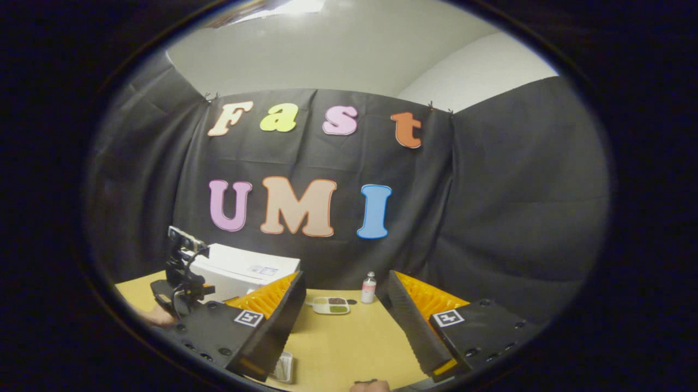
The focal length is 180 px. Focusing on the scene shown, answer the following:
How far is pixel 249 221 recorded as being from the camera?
2.708 feet

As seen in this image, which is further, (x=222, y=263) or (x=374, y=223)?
(x=374, y=223)

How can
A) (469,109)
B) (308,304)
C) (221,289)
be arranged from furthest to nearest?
(469,109), (308,304), (221,289)

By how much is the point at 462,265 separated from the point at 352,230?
2.148 feet

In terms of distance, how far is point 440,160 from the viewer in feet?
3.13

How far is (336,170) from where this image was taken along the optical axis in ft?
3.04

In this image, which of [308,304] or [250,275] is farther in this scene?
[308,304]

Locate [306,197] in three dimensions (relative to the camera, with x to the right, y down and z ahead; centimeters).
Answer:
(-22.9, -1.6, 88.6)

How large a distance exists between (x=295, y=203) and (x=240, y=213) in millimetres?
329

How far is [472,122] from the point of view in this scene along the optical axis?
0.80 m

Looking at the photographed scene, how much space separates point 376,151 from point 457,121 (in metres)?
0.68

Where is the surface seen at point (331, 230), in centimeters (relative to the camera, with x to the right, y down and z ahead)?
(-10.1, 17.8, 89.4)

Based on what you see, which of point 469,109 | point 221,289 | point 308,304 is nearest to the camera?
point 221,289

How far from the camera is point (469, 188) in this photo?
797mm

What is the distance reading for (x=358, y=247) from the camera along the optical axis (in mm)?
917

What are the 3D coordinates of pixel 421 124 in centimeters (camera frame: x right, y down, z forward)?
(48.1, -58.6, 101.0)

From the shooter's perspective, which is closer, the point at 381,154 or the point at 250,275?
the point at 250,275

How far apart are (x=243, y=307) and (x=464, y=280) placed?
98.9 cm

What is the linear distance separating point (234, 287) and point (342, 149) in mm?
916

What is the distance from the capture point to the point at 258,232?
83.0 centimetres

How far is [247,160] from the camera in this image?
851 mm

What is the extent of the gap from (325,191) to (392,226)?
42.9 cm

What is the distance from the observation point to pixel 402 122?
998 mm
